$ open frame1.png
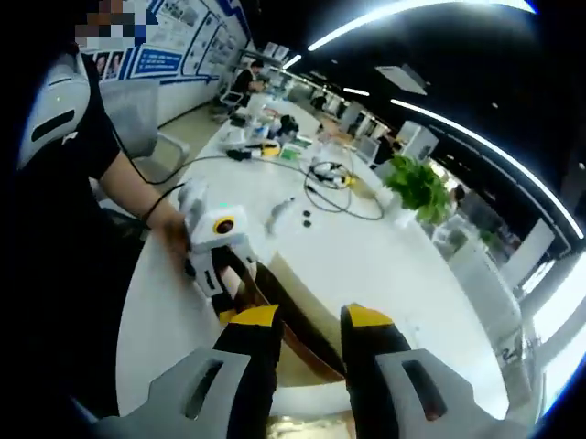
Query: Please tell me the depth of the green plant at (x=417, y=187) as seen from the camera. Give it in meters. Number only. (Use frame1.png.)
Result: 0.701
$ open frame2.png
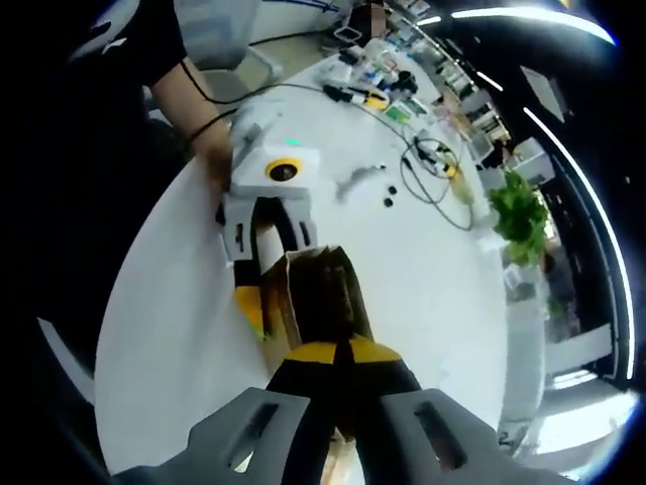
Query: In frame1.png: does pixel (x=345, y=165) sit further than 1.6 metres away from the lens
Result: no
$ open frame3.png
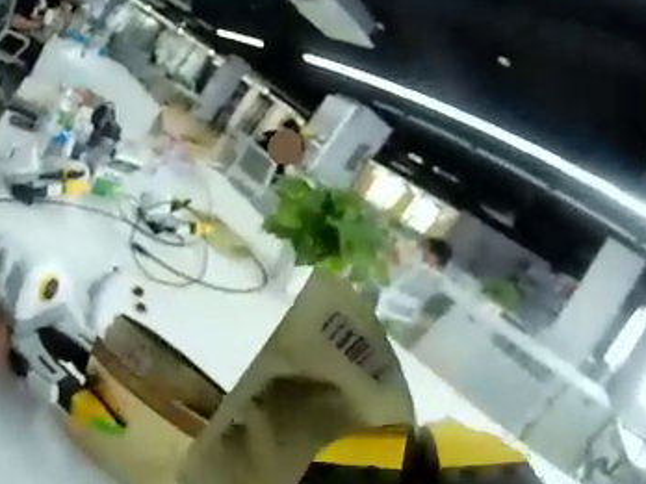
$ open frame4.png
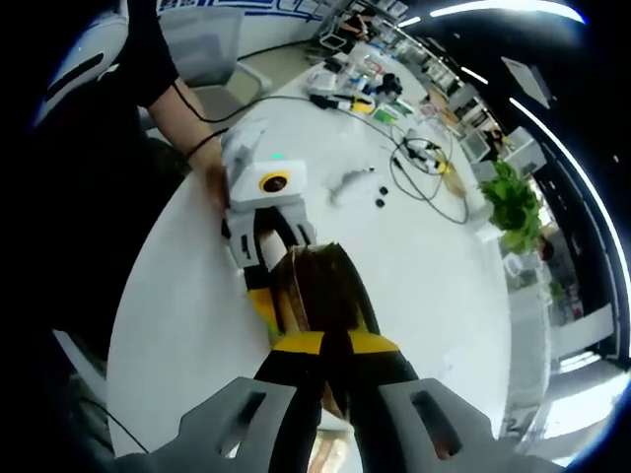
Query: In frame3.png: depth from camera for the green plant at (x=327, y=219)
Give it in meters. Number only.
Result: 0.985
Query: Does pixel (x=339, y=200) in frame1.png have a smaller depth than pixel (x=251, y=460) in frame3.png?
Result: no
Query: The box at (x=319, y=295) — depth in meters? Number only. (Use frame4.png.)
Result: 0.122
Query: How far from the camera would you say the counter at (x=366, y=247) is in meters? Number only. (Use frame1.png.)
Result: 0.569
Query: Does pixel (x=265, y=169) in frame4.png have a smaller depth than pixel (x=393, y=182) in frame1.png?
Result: yes
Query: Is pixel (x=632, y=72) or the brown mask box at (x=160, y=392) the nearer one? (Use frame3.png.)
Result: brown mask box at (x=160, y=392)
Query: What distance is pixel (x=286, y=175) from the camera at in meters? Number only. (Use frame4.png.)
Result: 0.178
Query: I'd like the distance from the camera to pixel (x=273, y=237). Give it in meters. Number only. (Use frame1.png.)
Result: 0.418
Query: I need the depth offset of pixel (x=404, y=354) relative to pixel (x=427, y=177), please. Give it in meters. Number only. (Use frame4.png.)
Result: -0.328
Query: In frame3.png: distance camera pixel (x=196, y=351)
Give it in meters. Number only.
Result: 0.601
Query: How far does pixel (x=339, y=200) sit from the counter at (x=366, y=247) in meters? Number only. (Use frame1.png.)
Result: 0.230
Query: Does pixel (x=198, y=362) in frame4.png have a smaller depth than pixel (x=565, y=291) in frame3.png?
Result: yes
